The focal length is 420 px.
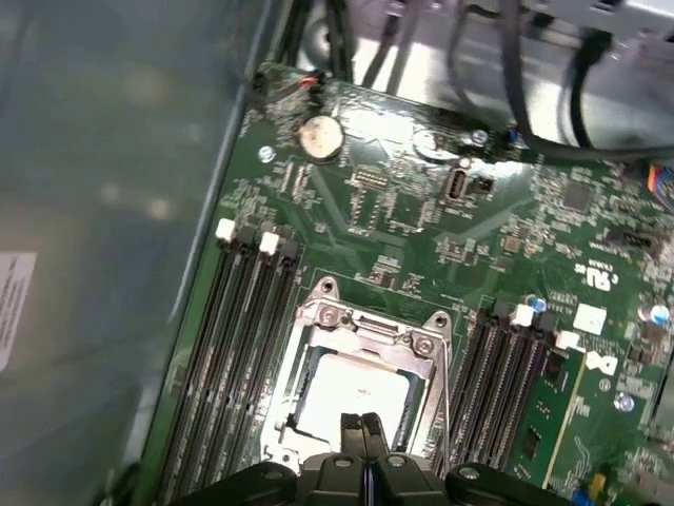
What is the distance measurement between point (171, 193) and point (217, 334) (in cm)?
7.3

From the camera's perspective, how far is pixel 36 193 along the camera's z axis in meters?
0.094

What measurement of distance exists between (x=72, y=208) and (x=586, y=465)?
0.233 meters

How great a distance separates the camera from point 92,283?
12.6 cm

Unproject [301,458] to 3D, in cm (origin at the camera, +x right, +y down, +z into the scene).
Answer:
(-1.7, 9.3, 19.3)

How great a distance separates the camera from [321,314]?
0.633 ft

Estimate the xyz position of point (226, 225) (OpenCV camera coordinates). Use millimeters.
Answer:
(-49, -15, 183)

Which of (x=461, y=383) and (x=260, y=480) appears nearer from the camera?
(x=260, y=480)

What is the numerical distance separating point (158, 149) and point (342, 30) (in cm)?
12.0

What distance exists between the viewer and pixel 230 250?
192 mm

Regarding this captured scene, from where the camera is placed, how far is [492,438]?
0.192 m

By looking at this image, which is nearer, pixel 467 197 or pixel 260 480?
pixel 260 480

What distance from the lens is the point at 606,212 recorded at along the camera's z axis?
0.193 metres

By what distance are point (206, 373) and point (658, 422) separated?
212 millimetres

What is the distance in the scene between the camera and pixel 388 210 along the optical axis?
19.8 cm

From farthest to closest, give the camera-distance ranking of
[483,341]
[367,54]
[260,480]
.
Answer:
1. [367,54]
2. [483,341]
3. [260,480]

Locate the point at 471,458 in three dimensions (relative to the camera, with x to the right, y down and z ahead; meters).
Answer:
(0.063, 0.094, 0.194)

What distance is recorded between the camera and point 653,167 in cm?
17.5

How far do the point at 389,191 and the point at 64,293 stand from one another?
0.449 ft

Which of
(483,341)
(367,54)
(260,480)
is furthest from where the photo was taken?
(367,54)

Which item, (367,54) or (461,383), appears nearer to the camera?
(461,383)

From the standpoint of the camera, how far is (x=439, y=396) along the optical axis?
0.194 m

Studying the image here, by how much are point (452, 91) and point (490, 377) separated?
14.1 centimetres
